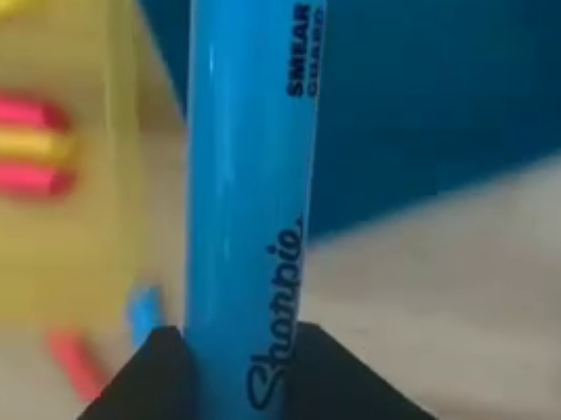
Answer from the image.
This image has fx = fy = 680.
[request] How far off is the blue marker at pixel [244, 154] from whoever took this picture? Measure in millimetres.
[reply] 87
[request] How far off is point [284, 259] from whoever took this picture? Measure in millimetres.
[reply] 91
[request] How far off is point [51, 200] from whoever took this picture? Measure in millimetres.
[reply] 364
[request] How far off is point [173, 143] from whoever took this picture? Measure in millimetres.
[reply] 356
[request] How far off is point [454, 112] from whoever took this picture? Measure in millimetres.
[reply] 343
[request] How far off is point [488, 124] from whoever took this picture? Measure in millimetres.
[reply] 343
